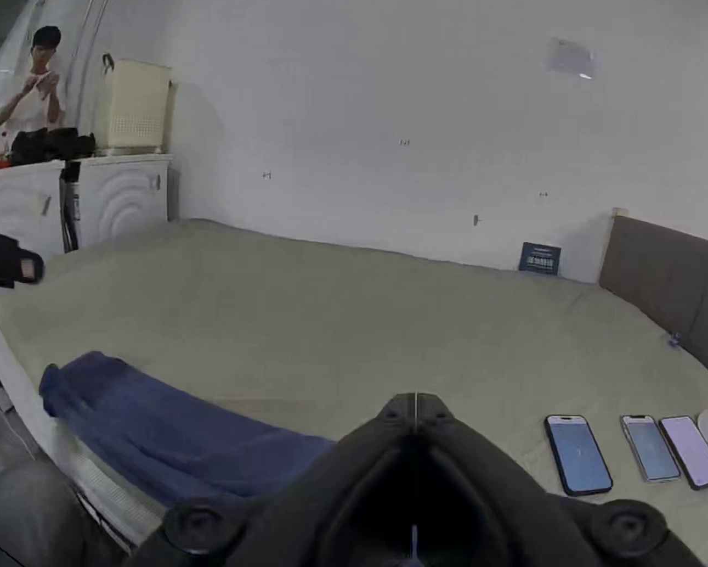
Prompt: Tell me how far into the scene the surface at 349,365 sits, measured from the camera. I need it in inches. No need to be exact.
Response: Approximately 21 in.

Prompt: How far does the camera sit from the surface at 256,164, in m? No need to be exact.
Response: About 1.39 m.

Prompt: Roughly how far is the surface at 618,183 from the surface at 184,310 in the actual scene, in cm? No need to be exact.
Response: ~159 cm

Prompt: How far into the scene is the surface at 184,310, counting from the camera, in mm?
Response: The surface at 184,310 sits about 647 mm away.

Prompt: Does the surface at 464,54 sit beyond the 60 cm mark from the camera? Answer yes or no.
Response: Yes.

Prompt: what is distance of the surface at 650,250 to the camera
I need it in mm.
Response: Its depth is about 666 mm.

